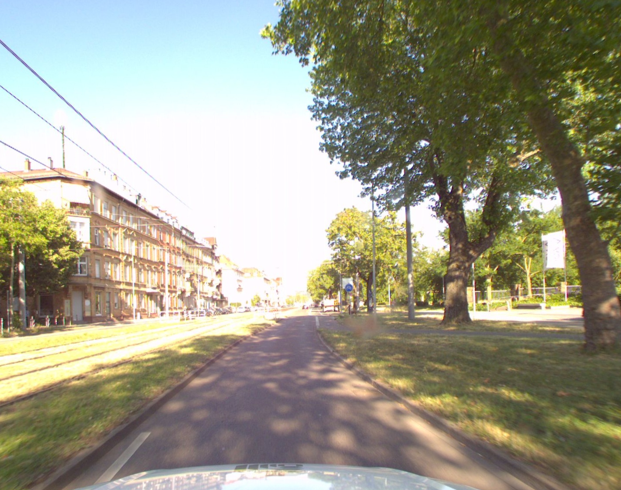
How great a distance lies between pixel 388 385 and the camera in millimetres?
7639

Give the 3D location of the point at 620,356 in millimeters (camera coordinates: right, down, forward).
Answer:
(5915, 2187, 8639)

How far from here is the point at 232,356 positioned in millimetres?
12530

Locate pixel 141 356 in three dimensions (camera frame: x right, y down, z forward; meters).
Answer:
(-4.48, 2.91, 10.39)

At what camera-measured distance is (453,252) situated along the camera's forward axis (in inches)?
808

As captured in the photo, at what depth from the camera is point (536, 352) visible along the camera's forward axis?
10.1m

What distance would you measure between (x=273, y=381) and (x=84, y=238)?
1729 inches

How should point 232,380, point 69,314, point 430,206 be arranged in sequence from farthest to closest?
point 69,314
point 430,206
point 232,380

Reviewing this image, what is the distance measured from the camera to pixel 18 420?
4.34 meters

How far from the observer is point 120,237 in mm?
52737

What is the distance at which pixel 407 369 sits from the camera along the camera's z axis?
29.1 feet

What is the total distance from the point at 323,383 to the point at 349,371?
163cm

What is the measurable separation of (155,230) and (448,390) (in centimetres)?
6499

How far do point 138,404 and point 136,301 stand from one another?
55312mm

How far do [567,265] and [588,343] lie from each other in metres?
41.3

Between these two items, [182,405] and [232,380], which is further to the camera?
[232,380]

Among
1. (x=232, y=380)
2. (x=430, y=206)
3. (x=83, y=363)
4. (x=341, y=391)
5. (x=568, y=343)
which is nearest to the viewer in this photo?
(x=341, y=391)

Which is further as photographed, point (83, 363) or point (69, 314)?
point (69, 314)

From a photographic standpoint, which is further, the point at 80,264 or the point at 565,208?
the point at 80,264

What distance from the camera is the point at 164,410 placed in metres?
5.75

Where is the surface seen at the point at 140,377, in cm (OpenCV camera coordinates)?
(-321, 244, 733)

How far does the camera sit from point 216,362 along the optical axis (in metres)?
11.1

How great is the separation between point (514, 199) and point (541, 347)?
1161 centimetres
